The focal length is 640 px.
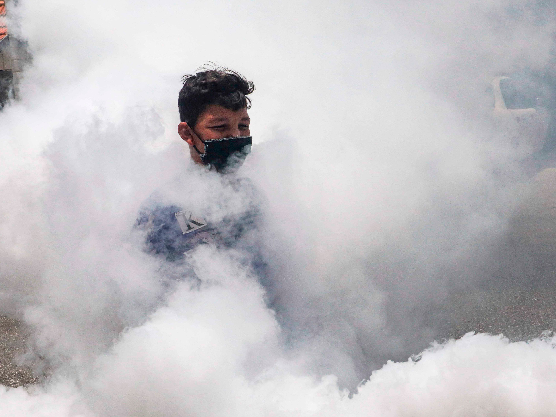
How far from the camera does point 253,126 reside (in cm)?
387

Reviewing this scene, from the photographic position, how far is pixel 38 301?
3.42 metres

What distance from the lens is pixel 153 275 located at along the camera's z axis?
7.03 ft

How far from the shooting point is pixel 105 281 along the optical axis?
8.32 ft

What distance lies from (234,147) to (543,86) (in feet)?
18.1

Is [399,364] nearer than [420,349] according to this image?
Yes

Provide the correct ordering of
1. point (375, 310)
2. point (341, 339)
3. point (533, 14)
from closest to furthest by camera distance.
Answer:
point (341, 339) < point (375, 310) < point (533, 14)

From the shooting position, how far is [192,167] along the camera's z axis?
234cm

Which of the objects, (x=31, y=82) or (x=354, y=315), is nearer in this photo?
(x=354, y=315)

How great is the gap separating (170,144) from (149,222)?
0.77 metres

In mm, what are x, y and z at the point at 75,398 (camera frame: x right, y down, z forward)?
(-726, 681, 2284)

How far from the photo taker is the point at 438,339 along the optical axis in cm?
312

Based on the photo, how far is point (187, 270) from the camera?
206cm

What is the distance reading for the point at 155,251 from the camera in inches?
83.6

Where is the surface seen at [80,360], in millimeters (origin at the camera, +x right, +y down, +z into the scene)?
(-810, 623, 2618)

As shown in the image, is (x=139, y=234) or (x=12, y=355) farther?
(x=12, y=355)

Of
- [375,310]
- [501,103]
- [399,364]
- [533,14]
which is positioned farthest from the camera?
[501,103]

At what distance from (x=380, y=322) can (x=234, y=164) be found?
1.30m

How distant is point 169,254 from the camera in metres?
2.09

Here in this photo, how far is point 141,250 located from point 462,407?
1158mm

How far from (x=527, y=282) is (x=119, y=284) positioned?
262 centimetres

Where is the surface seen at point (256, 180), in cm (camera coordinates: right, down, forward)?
(-9, -11, 262)

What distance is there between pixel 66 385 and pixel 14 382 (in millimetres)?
574
